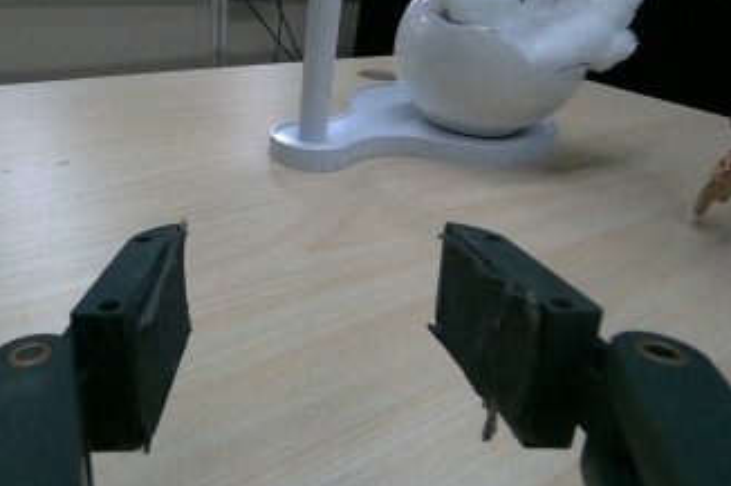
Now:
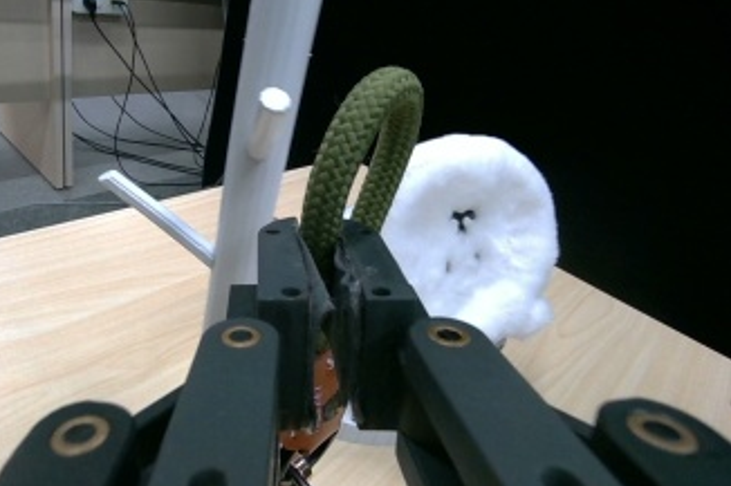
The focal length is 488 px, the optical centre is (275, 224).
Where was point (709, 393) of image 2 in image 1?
out of view
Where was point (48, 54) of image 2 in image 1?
[207, 31]
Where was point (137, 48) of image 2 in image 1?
[283, 20]
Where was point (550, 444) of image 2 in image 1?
on the gripper
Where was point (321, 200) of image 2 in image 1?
moved
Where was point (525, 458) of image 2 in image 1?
on the gripper
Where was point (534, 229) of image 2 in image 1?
out of view
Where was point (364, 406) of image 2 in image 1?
on the gripper
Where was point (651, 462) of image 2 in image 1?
on the gripper
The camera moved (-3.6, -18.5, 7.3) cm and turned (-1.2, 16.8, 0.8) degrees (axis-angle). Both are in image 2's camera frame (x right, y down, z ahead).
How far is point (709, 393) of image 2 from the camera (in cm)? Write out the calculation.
Match in image 1: out of view, so can't triangulate
Depth by eye ≈ 40.1 cm
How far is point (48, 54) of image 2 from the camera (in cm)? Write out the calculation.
Match in image 1: (207, 31)
Lens distortion: small
With the camera's turn undone = (207, 31) rotated by (1.2, -16.8, -0.8) degrees = (46, 3)
Parallax in y = 3 - 54 = -51 px
Pixels from centre = 3 - 224 = -221 px
Depth = (focal length × move down - pixels from centre × move ahead) / parallax = (488 × (-18.5) - (-221) × 7.3) / (-51) = (-9028 - (-1613.3)) / (-51) = -7414.7 / (-51) = 145.4 cm
